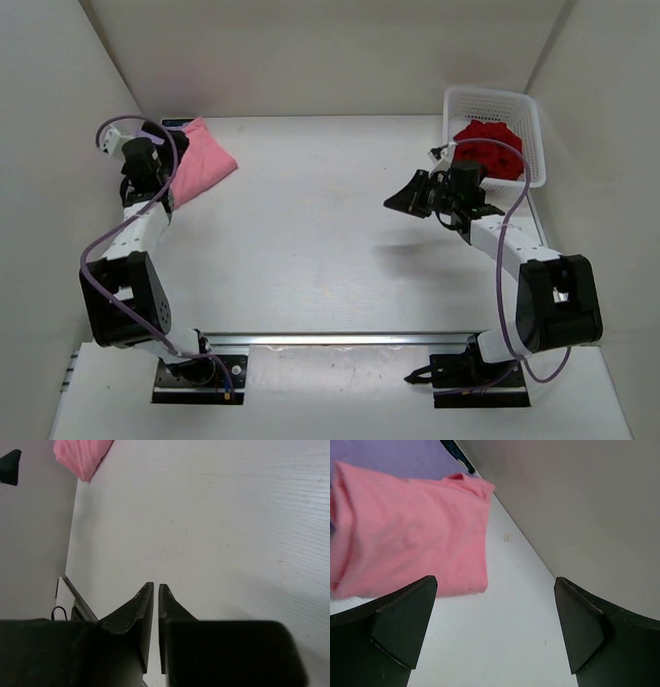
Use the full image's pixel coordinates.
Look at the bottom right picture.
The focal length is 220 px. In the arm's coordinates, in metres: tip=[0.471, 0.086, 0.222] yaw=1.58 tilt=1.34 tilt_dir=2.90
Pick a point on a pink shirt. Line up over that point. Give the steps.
Pink shirt: pixel (413, 532)
Going straight down, the gripper lands at: (384, 605)
Offset right in the image ~ -0.006 m (measured parallel to the ground, though from here the point appears right of the landing spot)
Offset up in the image ~ 0.081 m
Image right, in the arm's axes = (cos(yaw), sin(yaw)) = (cos(1.58), sin(1.58)) = (-0.009, 1.000)
Image up, in the arm's axes = (-sin(yaw), cos(yaw)) = (-1.000, -0.009)
Move = offset right * image right + offset up * image up = -0.006 * (-0.009, 1.000) + 0.081 * (-1.000, -0.009) = (-0.081, -0.007) m
New position = tip + move = (0.471, 0.086) + (-0.081, -0.007) = (0.390, 0.079) m
Distance to move = sqrt((-0.081)**2 + (-0.007)**2) = 0.081 m
Lined up to begin with (within 0.02 m)? 0.081 >= 0.02, so no
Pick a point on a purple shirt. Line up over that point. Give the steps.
Purple shirt: pixel (385, 448)
Going straight down, the gripper lands at: (384, 605)
Offset right in the image ~ -0.047 m
Offset up in the image ~ 0.225 m
Image right, in the arm's axes = (cos(yaw), sin(yaw)) = (cos(1.58), sin(1.58)) = (-0.009, 1.000)
Image up, in the arm's axes = (-sin(yaw), cos(yaw)) = (-1.000, -0.009)
Move = offset right * image right + offset up * image up = -0.047 * (-0.009, 1.000) + 0.225 * (-1.000, -0.009) = (-0.225, -0.049) m
New position = tip + move = (0.471, 0.086) + (-0.225, -0.049) = (0.246, 0.037) m
Distance to move = sqrt((-0.225)**2 + (-0.049)**2) = 0.230 m
Lined up to begin with (within 0.02 m)? 0.230 >= 0.02, so no
